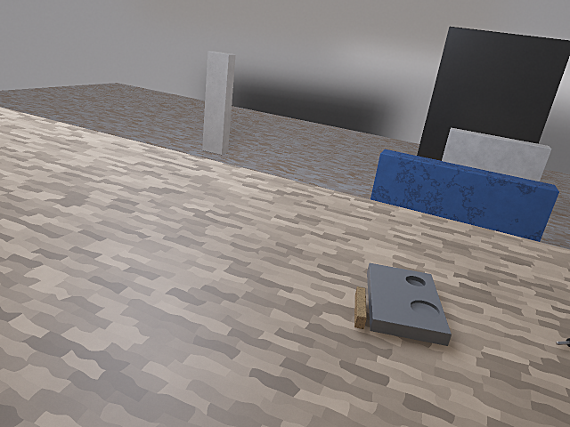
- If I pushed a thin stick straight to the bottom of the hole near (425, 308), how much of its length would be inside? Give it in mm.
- 4 mm.
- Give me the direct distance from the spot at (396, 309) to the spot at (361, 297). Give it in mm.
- 42 mm.
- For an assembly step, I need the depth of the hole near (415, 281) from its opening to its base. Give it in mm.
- 6 mm.
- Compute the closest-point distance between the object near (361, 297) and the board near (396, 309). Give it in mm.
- 6 mm.
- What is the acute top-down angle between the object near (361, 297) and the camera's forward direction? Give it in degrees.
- 6 degrees.
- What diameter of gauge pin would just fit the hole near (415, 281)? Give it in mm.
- 26 mm.
